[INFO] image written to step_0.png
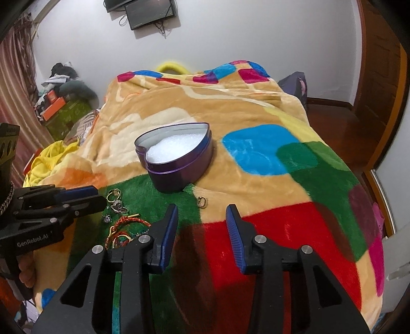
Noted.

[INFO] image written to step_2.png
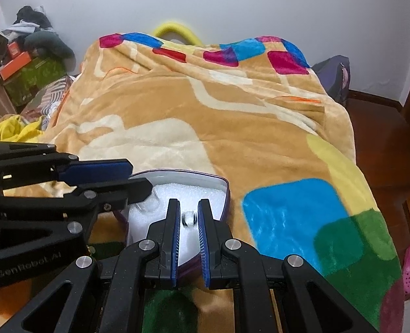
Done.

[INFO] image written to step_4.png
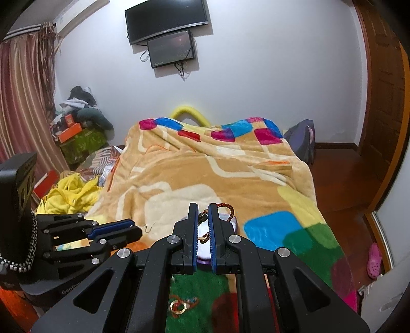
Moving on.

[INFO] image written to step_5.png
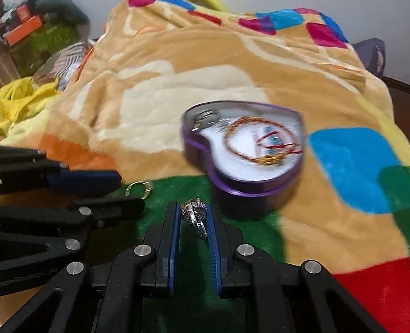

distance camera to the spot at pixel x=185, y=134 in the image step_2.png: 25.4 centimetres
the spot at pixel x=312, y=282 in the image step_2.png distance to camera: 5.8 centimetres
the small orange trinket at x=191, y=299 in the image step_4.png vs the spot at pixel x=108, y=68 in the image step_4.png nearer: the small orange trinket at x=191, y=299 in the image step_4.png
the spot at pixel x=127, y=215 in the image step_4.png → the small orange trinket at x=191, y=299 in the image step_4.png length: 22.8 centimetres
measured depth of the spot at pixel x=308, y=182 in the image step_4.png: 42.5 centimetres
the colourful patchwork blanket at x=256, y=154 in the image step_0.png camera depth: 18.1 centimetres
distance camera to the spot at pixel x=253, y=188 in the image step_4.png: 34.4 centimetres
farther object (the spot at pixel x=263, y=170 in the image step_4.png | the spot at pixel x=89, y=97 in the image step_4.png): the spot at pixel x=89, y=97 in the image step_4.png
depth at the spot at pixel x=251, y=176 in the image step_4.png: 38.0 centimetres
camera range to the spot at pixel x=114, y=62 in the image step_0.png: 111.4 centimetres
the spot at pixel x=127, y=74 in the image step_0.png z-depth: 58.5 centimetres
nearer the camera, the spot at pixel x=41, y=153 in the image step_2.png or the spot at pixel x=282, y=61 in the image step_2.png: the spot at pixel x=41, y=153 in the image step_2.png
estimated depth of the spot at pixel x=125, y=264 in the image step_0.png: 5.4 centimetres
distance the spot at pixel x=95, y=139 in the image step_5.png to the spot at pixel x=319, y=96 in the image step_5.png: 25.4 centimetres
